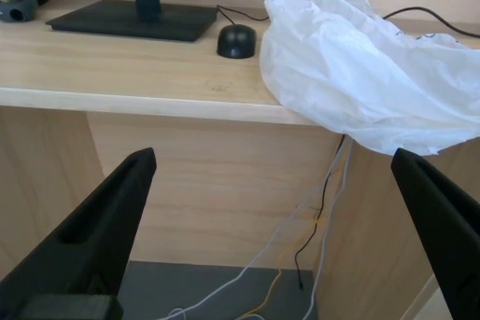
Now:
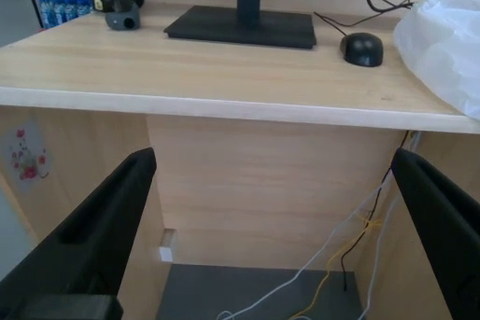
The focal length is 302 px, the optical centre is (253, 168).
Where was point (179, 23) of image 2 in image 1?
[75, 16]
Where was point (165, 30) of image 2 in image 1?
[49, 22]
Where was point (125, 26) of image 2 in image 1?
[13, 18]
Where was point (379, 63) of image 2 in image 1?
[250, 55]
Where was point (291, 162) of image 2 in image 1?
[232, 159]
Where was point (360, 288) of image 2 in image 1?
[312, 287]
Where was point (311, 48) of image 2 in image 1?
[193, 41]
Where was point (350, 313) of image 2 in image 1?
[300, 311]
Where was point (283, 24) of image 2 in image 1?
[181, 17]
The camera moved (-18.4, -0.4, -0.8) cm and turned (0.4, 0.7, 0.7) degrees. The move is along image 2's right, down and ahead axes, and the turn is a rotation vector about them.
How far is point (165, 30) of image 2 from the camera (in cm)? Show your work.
Same point in image 1: (49, 22)
Lens distortion: small
Without the rotation = (49, 22) rotated by (-0.4, -0.7, -0.7) degrees = (43, 26)
Parallax in x = 43 - 165 = -122 px
Pixels from centre = 43 - 253 = -210 px
Depth = (focal length * move right - pixels from centre * move ahead) / parallax = (302 * (-18.4) - (-210) * (-0.8)) / (-122) = (-5556.8 - 168) / (-122) = -5724.8 / (-122) = 46.9 cm
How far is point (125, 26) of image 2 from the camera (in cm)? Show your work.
Same point in image 1: (13, 18)
Lens distortion: too large to triangulate
Estimated depth ~ 47.8 cm
